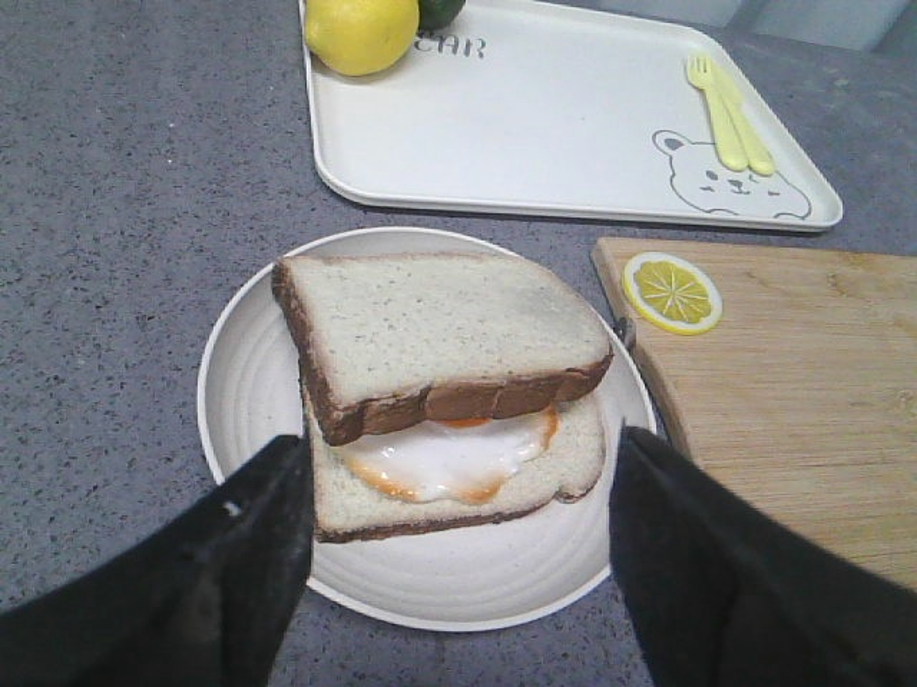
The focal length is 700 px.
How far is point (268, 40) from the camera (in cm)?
49.2
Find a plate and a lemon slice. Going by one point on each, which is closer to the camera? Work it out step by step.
Plate: pixel (242, 387), depth: about 30.3 cm
Lemon slice: pixel (671, 294), depth: about 39.3 cm
Depths: 30.3 < 39.3
Answer: plate
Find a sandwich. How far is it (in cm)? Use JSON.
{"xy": [444, 381], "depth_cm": 27.0}
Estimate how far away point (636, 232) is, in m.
0.452
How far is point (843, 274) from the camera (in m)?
0.451
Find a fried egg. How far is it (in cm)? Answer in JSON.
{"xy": [450, 450], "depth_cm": 28.9}
